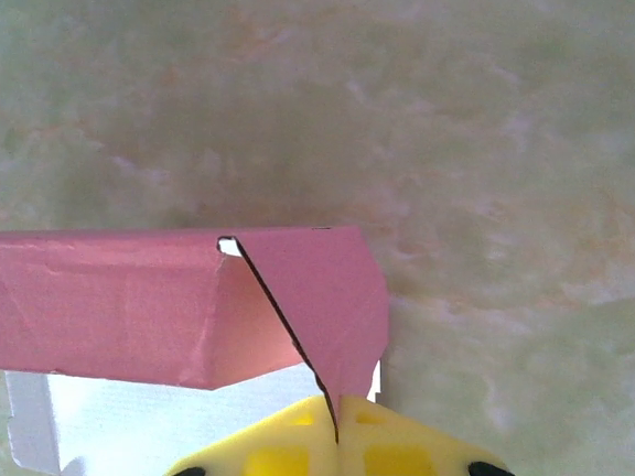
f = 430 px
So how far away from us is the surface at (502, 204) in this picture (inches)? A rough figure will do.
8 inches.
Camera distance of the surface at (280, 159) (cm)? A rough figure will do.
23 centimetres.
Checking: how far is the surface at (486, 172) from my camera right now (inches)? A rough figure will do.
8 inches.
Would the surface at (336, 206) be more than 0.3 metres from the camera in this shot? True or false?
False.
